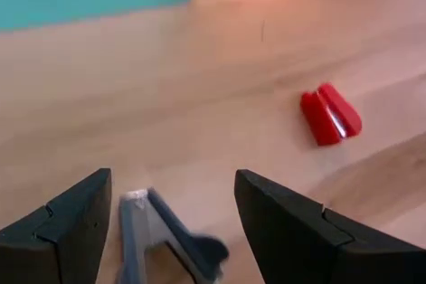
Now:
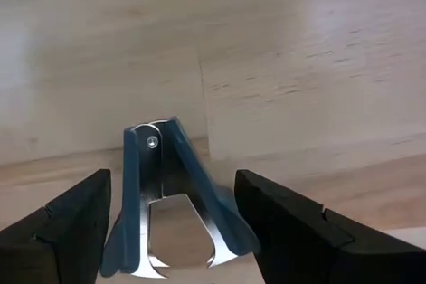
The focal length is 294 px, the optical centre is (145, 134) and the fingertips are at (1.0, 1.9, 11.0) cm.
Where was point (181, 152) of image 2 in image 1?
[160, 209]
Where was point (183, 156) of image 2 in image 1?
[162, 212]
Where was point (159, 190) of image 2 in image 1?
[149, 239]
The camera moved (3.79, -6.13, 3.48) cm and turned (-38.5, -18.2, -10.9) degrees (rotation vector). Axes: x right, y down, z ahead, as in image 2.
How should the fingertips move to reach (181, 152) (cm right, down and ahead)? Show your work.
Same point in image 1: (160, 209)
Lens distortion: small
Without the rotation = (160, 209) rotated by (38.5, 18.2, 10.9) degrees = (270, 12)
Disparity in y = 12 - 152 = -140 px
Pixels from centre = 12 - 134 = -122 px
Depth = (focal length * move down - pixels from centre * move ahead) / disparity = (294 * (-6.13) - (-122) * 3.48) / (-140) = (-1802.22 - (-424.56)) / (-140) = -1377.66 / (-140) = 9.8 cm
Right of the camera = (x - centre x) * depth / focal length = (181 - 145) * 9.8 / 294 = 1.2 cm
Down from the camera = (y - centre y) * depth / focal length = (152 - 134) * 9.8 / 294 = 0.6 cm
Offset = (right, down, depth) - fingertips = (1.2, 0.6, 9.8) - (1.0, 1.9, 11.0) = (0.2, -1.3, -1.2) cm
Between the fingers? maybe
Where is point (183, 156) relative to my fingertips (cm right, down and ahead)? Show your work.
Same point in image 1: (162, 212)
Lens distortion: small
Without the rotation = (162, 212) rotated by (38.5, 18.2, 10.9) degrees = (271, 16)
Disparity in y = 16 - 156 = -140 px
Pixels from centre = 16 - 134 = -118 px
Depth = (focal length * move down - pixels from centre * move ahead) / disparity = (294 * (-6.13) - (-118) * 3.48) / (-140) = (-1802.22 - (-410.64)) / (-140) = -1391.58 / (-140) = 9.9 cm
Right of the camera = (x - centre x) * depth / focal length = (183 - 145) * 9.9 / 294 = 1.3 cm
Down from the camera = (y - centre y) * depth / focal length = (156 - 134) * 9.9 / 294 = 0.7 cm
Offset = (right, down, depth) - fingertips = (1.3, 0.7, 9.9) - (1.0, 1.9, 11.0) = (0.3, -1.2, -1.1) cm
Between the fingers? maybe
